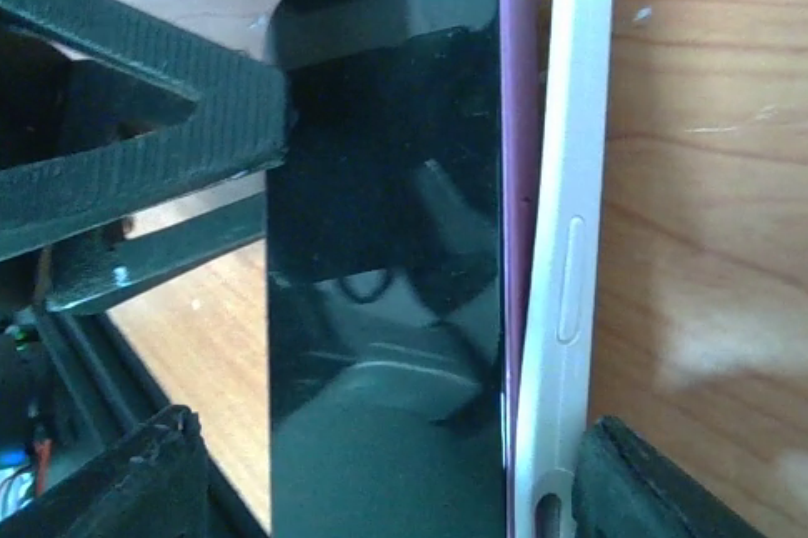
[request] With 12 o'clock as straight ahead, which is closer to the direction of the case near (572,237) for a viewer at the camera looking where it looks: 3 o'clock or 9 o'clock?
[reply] 3 o'clock
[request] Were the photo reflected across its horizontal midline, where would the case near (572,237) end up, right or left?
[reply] Right
